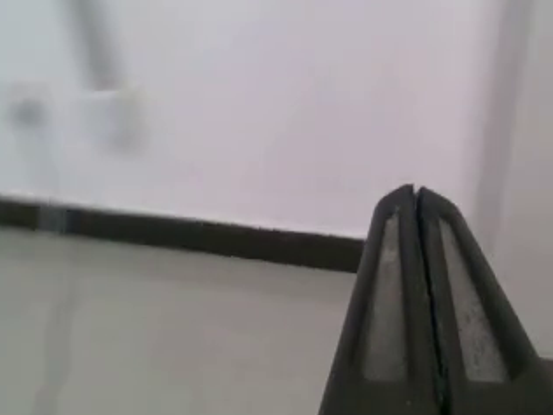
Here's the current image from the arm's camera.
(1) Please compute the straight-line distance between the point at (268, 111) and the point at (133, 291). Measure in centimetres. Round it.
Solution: 31 centimetres
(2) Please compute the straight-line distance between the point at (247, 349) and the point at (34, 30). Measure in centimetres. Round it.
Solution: 47 centimetres
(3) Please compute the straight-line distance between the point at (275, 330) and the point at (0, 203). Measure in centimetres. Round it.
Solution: 47 centimetres
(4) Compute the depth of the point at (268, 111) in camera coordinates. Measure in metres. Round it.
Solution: 0.71 metres
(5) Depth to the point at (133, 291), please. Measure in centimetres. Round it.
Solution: 82 centimetres
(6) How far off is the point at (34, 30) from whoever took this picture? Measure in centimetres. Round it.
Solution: 76 centimetres
